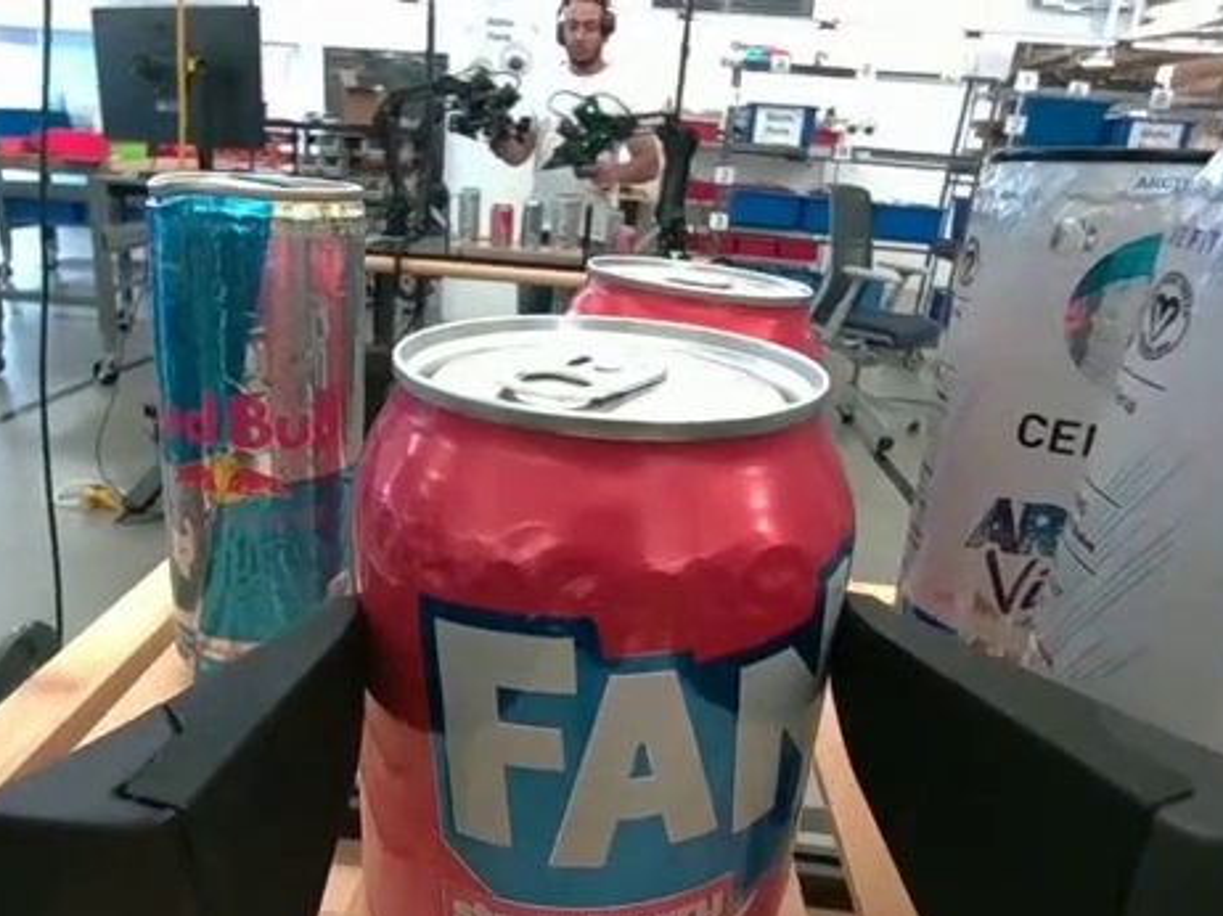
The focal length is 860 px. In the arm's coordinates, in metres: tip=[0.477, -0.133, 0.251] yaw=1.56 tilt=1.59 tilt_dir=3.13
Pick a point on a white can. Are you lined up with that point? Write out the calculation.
White can: pixel (1171, 422)
Spot straight below the gripper: (610, 628)
Gap right in the image: about 0.068 m
Gap up in the image: about 0.005 m
Image right, in the arm's axes = (cos(yaw), sin(yaw)) = (cos(1.56), sin(1.56)) = (0.011, 1.000)
Image up, in the arm's axes = (-sin(yaw), cos(yaw)) = (-1.000, 0.011)
Move = gap right * image right + gap up * image up = 0.068 * (0.011, 1.000) + 0.005 * (-1.000, 0.011) = (-0.004, 0.068) m
New position = tip + move = (0.477, -0.133) + (-0.004, 0.068) = (0.473, -0.065) m
Distance to move = sqrt((-0.004)^2 + 0.068^2) = 0.068 m
Lined up (within 0.02 m)? 0.068 >= 0.02, so no
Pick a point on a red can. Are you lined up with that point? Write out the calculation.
Red can: pixel (599, 636)
Spot straight below the gripper: (610, 628)
Gap right in the image: about -0.004 m
Gap up in the image: about -0.018 m
Image right, in the arm's axes = (cos(yaw), sin(yaw)) = (cos(1.56), sin(1.56)) = (0.011, 1.000)
Image up, in the arm's axes = (-sin(yaw), cos(yaw)) = (-1.000, 0.011)
Move = gap right * image right + gap up * image up = -0.004 * (0.011, 1.000) + (-0.018) * (-1.000, 0.011) = (0.018, -0.004) m
New position = tip + move = (0.477, -0.133) + (0.018, -0.004) = (0.495, -0.137) m
Distance to move = sqrt(0.018^2 + (-0.004)^2) = 0.018 m
Lined up (within 0.02 m)? 0.018 < 0.02, so yes
